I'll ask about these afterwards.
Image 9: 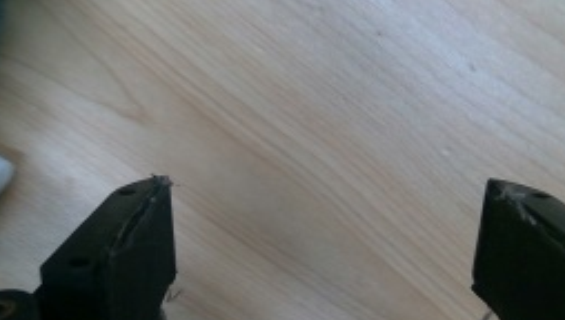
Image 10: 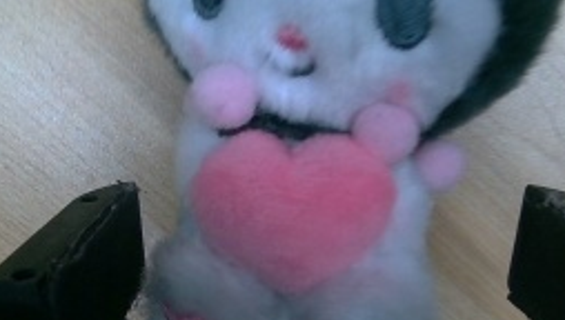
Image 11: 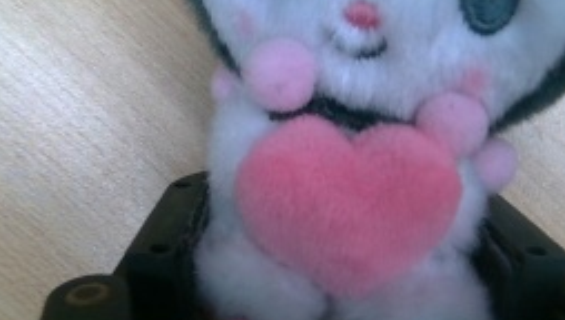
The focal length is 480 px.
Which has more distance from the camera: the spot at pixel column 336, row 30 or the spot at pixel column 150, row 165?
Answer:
spot at pixel column 150, row 165
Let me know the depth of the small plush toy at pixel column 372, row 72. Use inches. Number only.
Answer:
2.8
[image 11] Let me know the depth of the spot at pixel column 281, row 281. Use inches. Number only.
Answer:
2.9
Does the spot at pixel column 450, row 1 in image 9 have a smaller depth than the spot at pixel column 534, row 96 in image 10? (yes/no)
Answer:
no
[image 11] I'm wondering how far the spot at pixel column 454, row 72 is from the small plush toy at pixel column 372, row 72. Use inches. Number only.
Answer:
0.5
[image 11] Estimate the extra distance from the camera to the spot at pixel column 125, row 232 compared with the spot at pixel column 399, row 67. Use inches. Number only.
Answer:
1.8
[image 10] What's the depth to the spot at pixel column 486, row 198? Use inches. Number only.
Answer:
4.8
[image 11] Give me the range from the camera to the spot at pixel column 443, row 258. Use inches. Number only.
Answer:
3.0
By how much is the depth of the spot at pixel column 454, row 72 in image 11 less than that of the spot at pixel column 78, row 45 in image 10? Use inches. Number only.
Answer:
1.9
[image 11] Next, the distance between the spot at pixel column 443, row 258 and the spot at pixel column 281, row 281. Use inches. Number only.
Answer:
1.0
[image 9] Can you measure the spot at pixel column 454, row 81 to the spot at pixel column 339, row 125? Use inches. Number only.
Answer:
1.6
